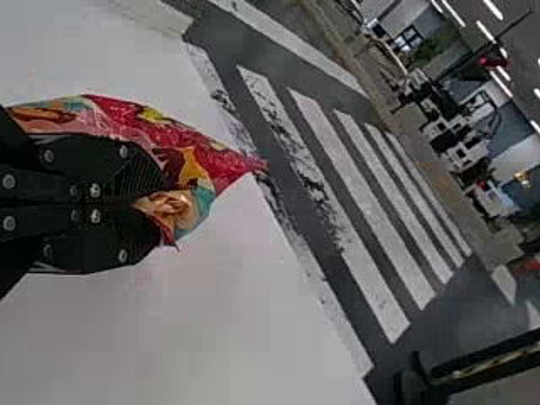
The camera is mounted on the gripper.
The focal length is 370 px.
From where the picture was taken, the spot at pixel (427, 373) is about 2.22 m away.
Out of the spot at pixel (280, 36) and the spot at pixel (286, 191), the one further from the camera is the spot at pixel (280, 36).
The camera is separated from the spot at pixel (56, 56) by 0.41 m.
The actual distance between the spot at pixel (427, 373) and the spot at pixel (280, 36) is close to 3.75 m.
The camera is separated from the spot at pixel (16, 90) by 0.35 m.
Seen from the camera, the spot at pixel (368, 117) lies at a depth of 5.43 m.
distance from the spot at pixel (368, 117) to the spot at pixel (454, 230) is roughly 2.13 m
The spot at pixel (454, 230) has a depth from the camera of 5.39 m.
